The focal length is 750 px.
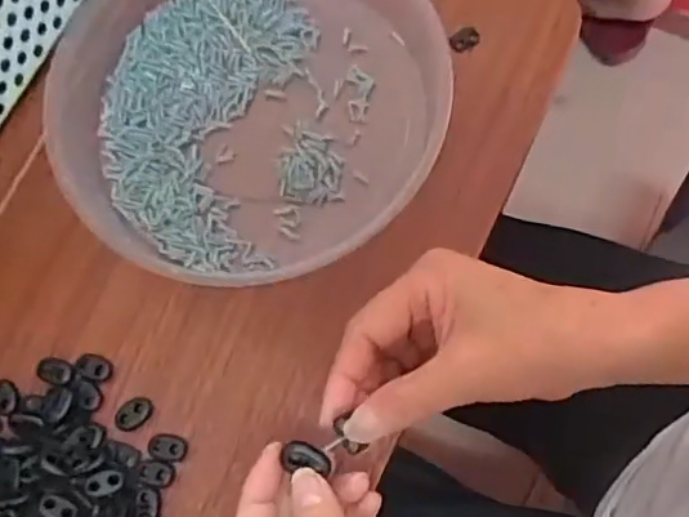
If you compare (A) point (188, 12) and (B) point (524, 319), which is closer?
(B) point (524, 319)

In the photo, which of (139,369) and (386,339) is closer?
(386,339)

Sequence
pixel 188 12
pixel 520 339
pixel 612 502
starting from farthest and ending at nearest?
pixel 188 12
pixel 612 502
pixel 520 339

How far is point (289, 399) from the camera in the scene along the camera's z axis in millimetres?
441

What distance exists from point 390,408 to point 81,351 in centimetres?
23.5

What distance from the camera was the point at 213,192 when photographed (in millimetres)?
484

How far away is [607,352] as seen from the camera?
0.31 metres

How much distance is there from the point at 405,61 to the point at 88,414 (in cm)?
28.8

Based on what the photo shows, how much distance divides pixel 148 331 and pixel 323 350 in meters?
0.10

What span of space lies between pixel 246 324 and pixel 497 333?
8.01 inches

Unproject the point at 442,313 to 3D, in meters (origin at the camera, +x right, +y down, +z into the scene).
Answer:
(0.042, 0.024, 0.309)

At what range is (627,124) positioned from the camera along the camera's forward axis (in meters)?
1.09

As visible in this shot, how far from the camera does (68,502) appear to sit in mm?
415

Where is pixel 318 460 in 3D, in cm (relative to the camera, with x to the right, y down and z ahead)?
(-1.0, 8.6, 30.8)

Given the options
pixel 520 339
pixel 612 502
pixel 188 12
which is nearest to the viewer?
pixel 520 339

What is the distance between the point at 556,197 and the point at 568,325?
2.740ft

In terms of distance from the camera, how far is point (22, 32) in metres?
0.51

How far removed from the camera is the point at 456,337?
0.30m

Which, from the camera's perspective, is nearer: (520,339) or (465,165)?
(520,339)

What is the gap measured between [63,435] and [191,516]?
85mm

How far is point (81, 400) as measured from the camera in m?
0.45

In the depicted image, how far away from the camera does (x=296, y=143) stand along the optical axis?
1.593ft

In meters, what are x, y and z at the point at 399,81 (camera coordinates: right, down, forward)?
(0.038, -0.108, 0.495)
